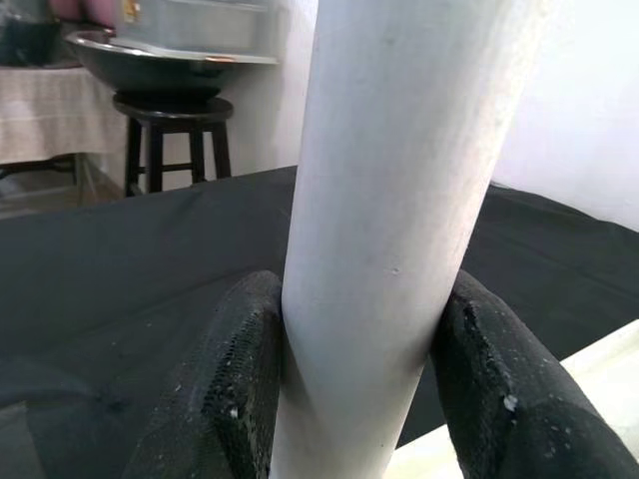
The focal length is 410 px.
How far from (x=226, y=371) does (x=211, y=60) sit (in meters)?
0.826

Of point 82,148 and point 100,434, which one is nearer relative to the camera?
point 100,434

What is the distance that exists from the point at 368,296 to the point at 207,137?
0.947 m

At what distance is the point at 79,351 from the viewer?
235 mm

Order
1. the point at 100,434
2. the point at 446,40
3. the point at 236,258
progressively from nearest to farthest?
1. the point at 446,40
2. the point at 100,434
3. the point at 236,258

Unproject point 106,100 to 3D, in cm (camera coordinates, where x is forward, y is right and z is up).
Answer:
(97.6, -51.7, 32.7)

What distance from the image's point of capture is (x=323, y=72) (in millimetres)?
63

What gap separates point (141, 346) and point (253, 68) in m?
0.788

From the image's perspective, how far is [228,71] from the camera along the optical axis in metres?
0.818

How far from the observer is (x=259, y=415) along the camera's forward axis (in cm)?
6.6

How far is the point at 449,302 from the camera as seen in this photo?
77mm

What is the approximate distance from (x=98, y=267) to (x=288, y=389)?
0.884ft

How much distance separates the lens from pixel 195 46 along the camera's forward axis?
0.807 metres

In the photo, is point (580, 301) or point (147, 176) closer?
point (580, 301)

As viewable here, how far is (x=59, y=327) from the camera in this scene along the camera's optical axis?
0.813 ft

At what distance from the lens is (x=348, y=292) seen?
2.67 inches

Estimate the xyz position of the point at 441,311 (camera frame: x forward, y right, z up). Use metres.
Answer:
(0.076, 0.023, -0.015)

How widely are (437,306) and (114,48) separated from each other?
2.888ft

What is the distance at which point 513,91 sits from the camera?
0.060 m

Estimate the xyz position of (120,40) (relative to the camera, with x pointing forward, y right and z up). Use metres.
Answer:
(0.826, -0.409, 0.400)

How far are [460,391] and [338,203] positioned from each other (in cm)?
4.0

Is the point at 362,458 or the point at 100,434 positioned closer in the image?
the point at 362,458

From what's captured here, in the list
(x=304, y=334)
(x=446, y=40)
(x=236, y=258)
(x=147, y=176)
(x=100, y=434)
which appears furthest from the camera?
(x=147, y=176)
